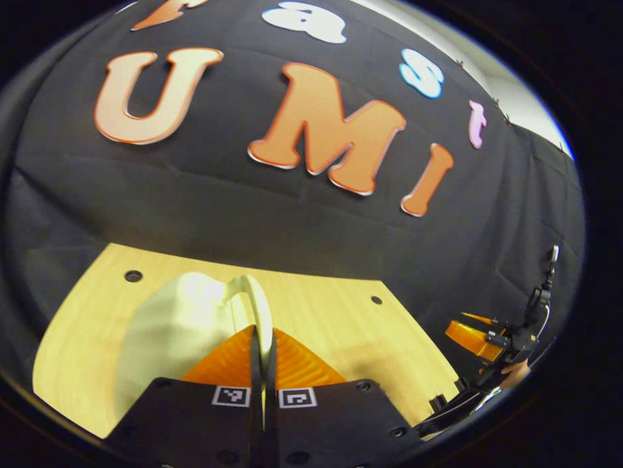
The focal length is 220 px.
Q1. Is the point at (x=181, y=175) or is the point at (x=359, y=144) the farther one from the camera? Use a full sentence.
A1. Comparing the point at (x=181, y=175) with the point at (x=359, y=144), the object at greater depth is the point at (x=359, y=144).

Q2. camera to the point at (x=392, y=134) distance pls
Measure in millimeters. Use a full sentence.
A2. The point at (x=392, y=134) appears at a camera distance of 574 millimeters.

Q3. How far off is the point at (x=136, y=300) from whoever took this picture in millimeters? Use a full sentence.
A3. The camera is separated from the point at (x=136, y=300) by 416 millimeters.

Q4. What depth would a depth sensor at the camera report for the point at (x=303, y=221) in millimeters? Use a full sentence.
A4. From the lens, the point at (x=303, y=221) is about 684 millimeters away.

Q5. Next: the point at (x=112, y=308) or the point at (x=121, y=255), which is closer to the camera? Use a full sentence.
A5. Comparing the point at (x=112, y=308) with the point at (x=121, y=255), the nearer to the camera is the point at (x=112, y=308).

